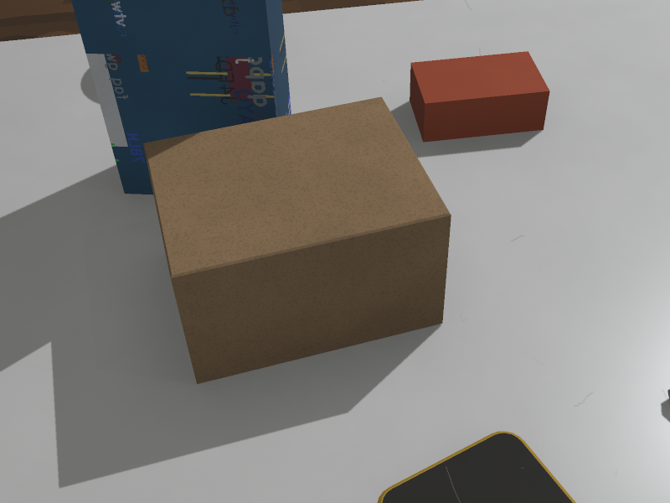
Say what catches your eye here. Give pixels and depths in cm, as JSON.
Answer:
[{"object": "block", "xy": [477, 96], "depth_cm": 48.1}]

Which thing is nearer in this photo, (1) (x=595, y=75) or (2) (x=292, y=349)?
(2) (x=292, y=349)

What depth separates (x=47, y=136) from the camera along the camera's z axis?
1.691 feet

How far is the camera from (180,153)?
38.3 centimetres

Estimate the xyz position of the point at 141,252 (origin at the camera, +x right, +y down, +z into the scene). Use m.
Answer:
(-0.101, 0.001, 0.438)

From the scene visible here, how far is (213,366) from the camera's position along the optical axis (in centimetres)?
37.0

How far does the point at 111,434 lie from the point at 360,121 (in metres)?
0.180

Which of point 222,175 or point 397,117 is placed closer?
point 222,175

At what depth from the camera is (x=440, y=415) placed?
359 millimetres

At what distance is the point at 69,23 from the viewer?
6.310 ft

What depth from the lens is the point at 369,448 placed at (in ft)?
1.145

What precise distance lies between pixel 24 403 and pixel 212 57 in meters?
0.182

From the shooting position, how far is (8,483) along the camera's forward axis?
1.126 feet

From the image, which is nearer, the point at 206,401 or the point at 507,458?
the point at 507,458

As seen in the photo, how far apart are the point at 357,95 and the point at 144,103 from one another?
15.6 cm

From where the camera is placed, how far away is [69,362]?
387 millimetres

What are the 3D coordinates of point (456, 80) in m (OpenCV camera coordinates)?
(0.072, -0.100, 0.494)

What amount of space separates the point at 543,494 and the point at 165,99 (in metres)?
0.258
